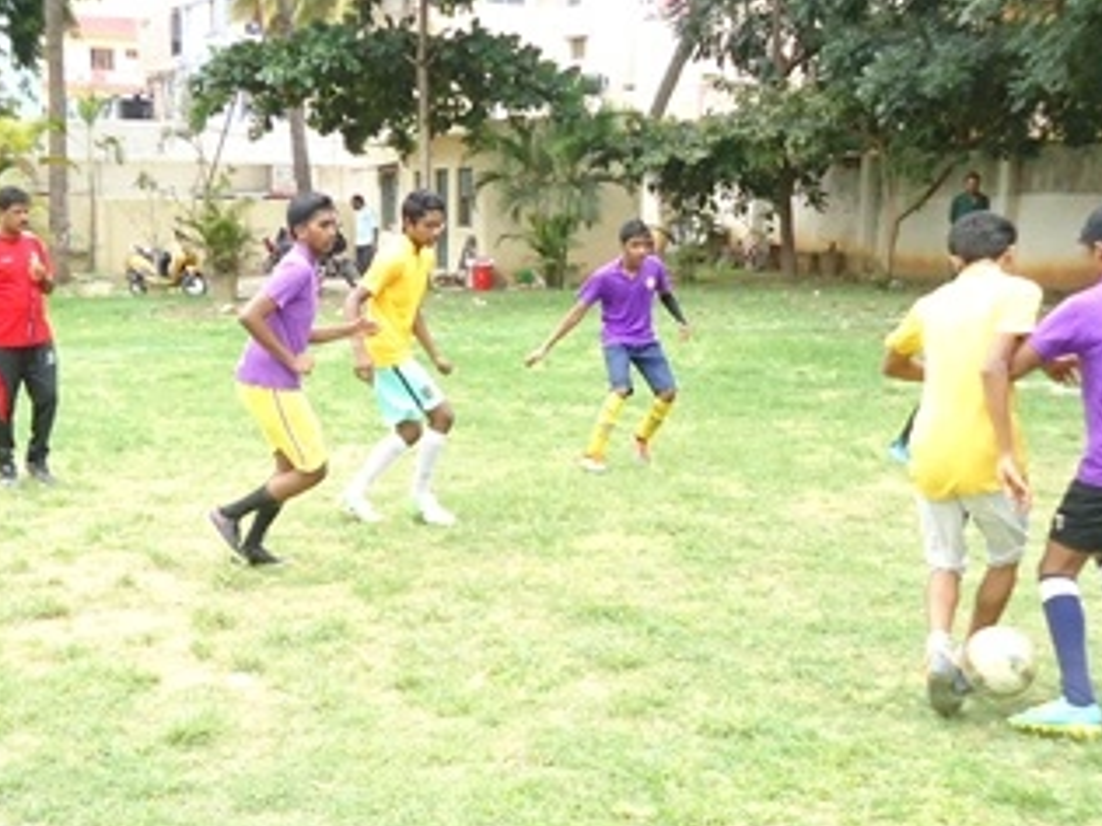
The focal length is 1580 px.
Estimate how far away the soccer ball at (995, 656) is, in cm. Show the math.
Opposite edges: (964, 659), (1037, 659)
Real size ≈ 23.6 cm
Size in pixels = 1037 - 964 = 73 px
Depth = focal length · real size / size in pixels = 1580 · 23.6 / 73 = 510.8 cm
